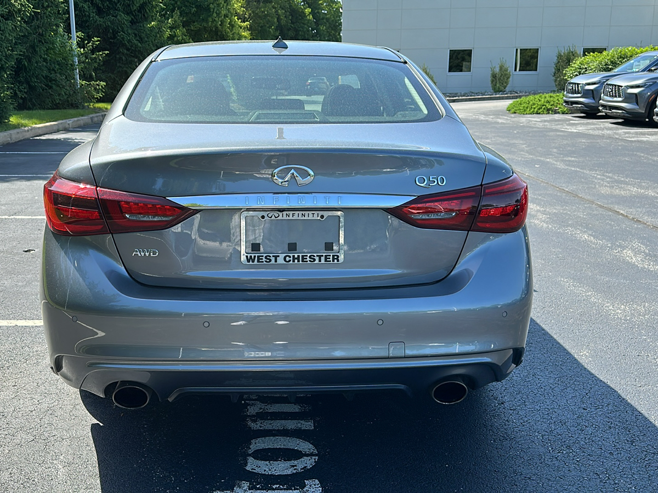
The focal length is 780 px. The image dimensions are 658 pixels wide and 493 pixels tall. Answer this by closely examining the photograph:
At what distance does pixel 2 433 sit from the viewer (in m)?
3.25

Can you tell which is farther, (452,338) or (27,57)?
(27,57)

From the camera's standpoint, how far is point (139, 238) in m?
2.71

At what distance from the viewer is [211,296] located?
8.87 feet

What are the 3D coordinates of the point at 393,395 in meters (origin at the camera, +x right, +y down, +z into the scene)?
(0.30, 0.71, 3.73)

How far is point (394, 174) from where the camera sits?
9.01ft

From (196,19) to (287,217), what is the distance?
131 ft

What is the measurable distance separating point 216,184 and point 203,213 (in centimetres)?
11

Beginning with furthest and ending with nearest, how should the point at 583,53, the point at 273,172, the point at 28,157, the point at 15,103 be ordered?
1. the point at 583,53
2. the point at 15,103
3. the point at 28,157
4. the point at 273,172

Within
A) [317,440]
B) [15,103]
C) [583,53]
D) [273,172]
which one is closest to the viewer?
[273,172]

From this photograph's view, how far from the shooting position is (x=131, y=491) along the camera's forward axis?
2808mm

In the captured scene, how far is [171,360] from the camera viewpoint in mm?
2687

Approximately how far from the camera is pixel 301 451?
3.15 meters

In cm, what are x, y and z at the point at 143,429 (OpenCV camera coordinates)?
(-80, 79, 333)

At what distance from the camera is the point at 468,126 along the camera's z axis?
66.9ft

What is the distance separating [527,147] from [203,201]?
13072 mm

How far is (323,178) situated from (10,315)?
293 cm

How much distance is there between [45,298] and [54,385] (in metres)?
1.09

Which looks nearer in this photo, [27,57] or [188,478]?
[188,478]

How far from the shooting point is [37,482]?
9.39 ft

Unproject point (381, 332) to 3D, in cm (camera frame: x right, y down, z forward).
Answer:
(18, 30, 271)

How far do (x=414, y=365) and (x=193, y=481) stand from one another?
93cm

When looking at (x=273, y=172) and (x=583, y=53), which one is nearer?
(x=273, y=172)
